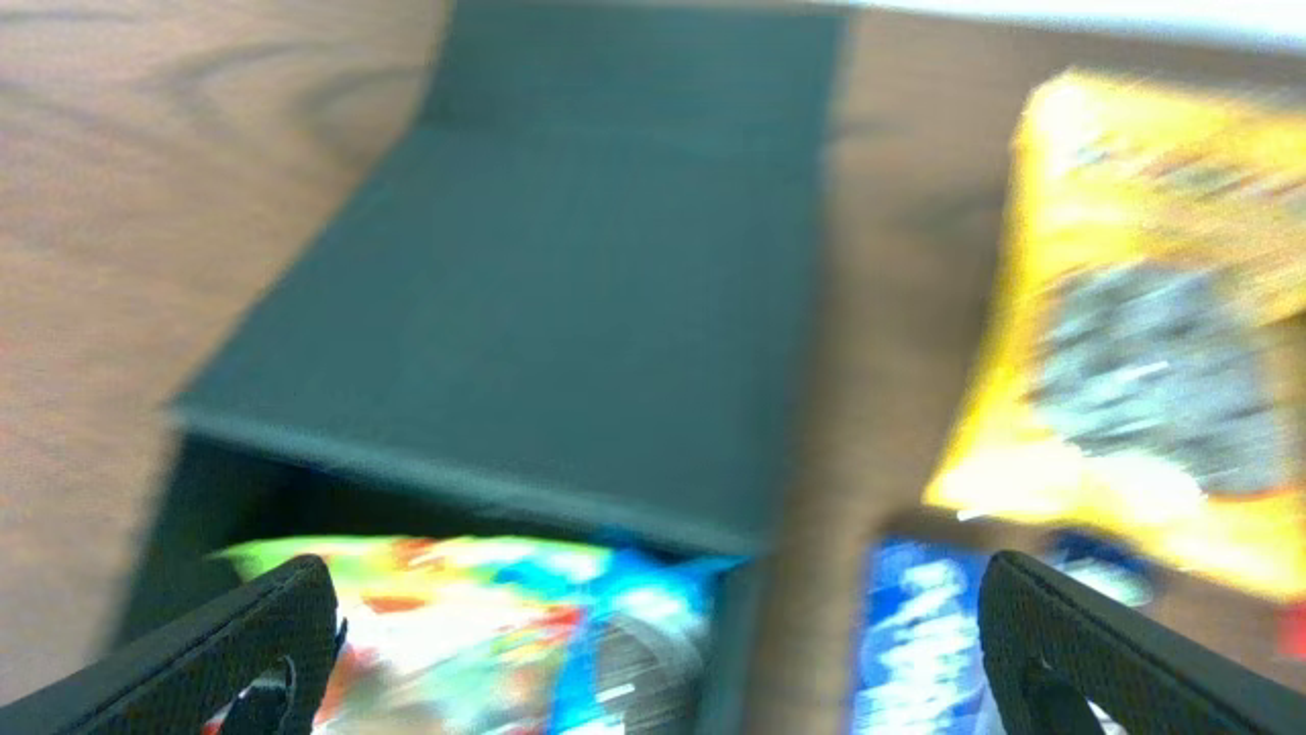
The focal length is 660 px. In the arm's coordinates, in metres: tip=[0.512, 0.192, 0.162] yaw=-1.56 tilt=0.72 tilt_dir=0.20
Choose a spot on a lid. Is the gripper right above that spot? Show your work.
Lid: at (519, 348)
Spot straight below the gripper: (713, 576)
Error right in the picture ≈ -0.062 m
Error up in the picture ≈ 0.074 m
Picture right, in the arm's axes = (cos(yaw), sin(yaw)) = (cos(-1.56), sin(-1.56)) = (0.011, -1.000)
Picture up, in the arm's axes = (-sin(yaw), cos(yaw)) = (1.000, 0.011)
Move = error right × picture right + error up × picture up = -0.062 × (0.011, -1.000) + 0.074 × (1.000, 0.011) = (0.073, 0.063) m
New position = tip + move = (0.512, 0.192) + (0.073, 0.063) = (0.585, 0.255) m
Length of the move = √(0.073² + 0.063²) = 0.096 m
Lined up (within 0.02 m)? 0.096 ≥ 0.02, so no
